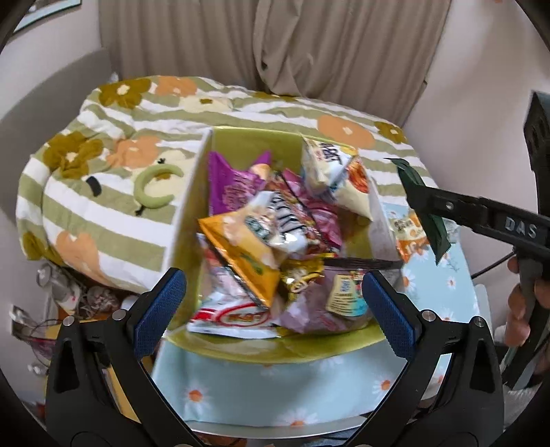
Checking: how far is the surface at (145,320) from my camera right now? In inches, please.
2.6 inches
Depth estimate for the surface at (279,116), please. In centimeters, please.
95.4 centimeters
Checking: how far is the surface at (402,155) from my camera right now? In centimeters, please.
93.9 centimeters
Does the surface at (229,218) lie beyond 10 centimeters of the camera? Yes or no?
yes
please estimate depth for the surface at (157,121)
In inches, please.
31.8 inches
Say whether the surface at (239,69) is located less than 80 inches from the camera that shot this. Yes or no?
yes
